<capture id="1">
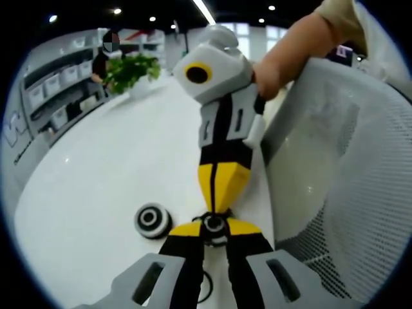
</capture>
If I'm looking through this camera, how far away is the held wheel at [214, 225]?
121 mm.
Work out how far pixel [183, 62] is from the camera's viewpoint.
111 mm.
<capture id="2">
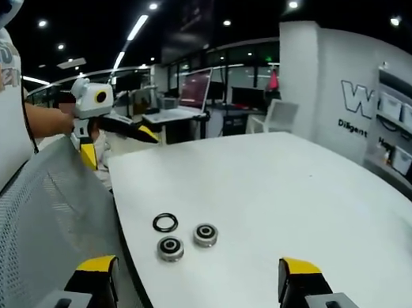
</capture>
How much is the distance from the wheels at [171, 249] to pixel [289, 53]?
2744 mm.
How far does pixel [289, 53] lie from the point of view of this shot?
1943 mm.
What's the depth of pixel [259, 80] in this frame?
3094 mm.
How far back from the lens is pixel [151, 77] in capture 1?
670 mm.
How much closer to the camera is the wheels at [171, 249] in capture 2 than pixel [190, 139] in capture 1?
57 mm.
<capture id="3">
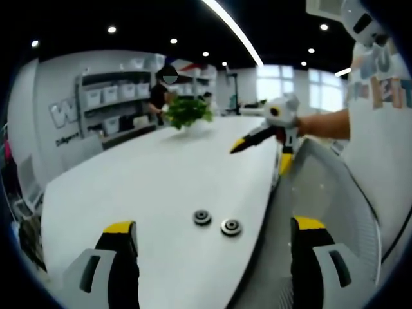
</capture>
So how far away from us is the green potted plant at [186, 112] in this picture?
888 mm.
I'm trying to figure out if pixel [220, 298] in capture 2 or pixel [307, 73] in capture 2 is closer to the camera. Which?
Pixel [220, 298] in capture 2.
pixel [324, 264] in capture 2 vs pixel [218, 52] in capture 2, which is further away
Pixel [218, 52] in capture 2.
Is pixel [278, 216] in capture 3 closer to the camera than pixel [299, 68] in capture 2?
Yes.
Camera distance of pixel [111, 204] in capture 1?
161 mm.
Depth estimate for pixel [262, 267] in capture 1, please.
45 mm.
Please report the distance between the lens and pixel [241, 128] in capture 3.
1155 mm.
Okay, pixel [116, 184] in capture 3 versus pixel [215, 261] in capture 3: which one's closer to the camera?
Pixel [215, 261] in capture 3.
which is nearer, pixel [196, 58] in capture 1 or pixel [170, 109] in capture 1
Pixel [196, 58] in capture 1.
